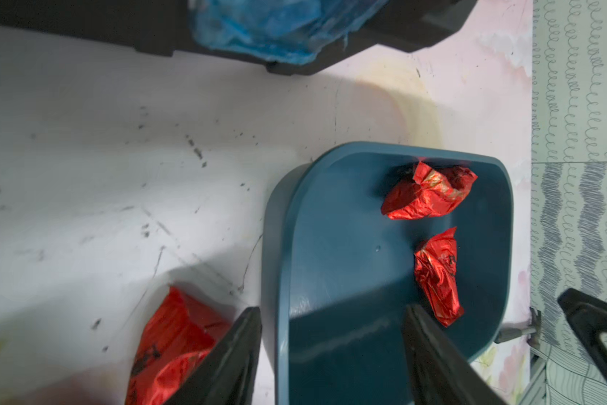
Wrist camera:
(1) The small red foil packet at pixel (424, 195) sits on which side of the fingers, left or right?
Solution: right
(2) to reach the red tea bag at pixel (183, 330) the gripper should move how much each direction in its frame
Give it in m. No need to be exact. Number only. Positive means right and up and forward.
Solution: (-0.08, -0.03, +0.02)
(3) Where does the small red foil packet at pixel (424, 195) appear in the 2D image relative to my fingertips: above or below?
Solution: above
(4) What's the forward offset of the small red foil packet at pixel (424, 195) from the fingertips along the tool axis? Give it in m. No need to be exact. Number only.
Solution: 0.10
